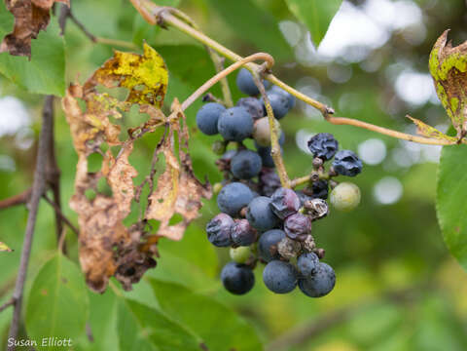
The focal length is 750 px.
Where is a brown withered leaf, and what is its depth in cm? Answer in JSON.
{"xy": [115, 171], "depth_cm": 21.2}
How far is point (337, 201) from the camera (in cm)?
21.1
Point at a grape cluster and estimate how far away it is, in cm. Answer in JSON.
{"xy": [269, 202], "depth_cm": 20.5}
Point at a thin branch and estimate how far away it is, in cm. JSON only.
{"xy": [33, 213], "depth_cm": 26.1}
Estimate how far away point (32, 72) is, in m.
0.232
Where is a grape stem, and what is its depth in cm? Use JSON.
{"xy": [225, 74], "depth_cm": 20.7}
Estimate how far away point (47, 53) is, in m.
0.232
